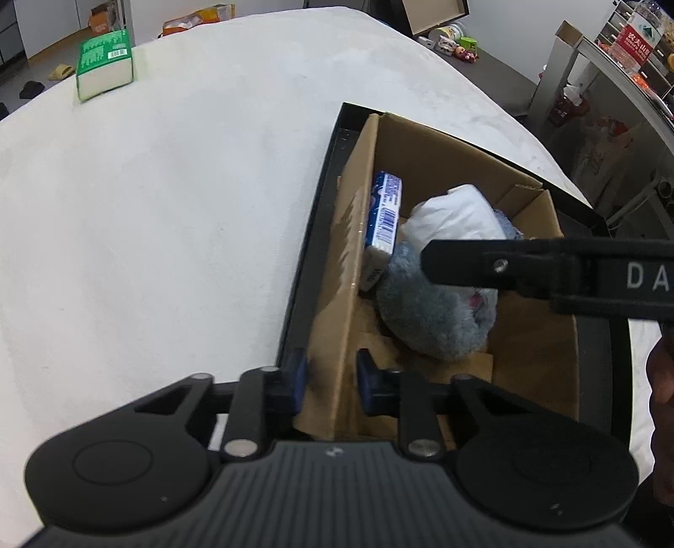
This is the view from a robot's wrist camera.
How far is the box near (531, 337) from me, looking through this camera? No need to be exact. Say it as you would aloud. One hundred eighty millimetres.
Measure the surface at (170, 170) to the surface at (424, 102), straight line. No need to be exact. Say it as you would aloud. Three hundred forty-three millimetres.
